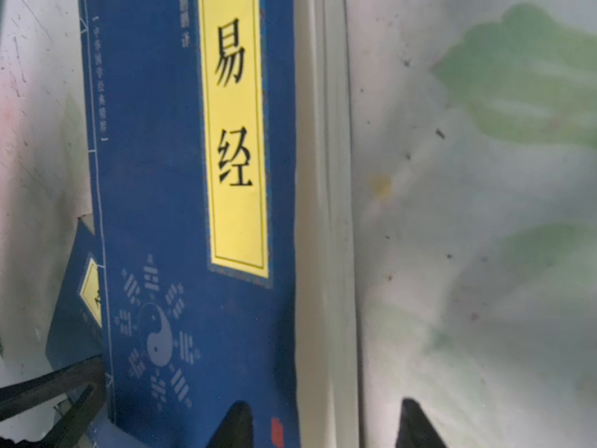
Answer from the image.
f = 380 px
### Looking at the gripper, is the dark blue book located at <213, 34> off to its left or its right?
left

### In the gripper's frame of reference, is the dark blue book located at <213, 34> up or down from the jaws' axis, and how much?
7.9 centimeters up

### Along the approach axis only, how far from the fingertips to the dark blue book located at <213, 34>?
about 6.1 centimeters

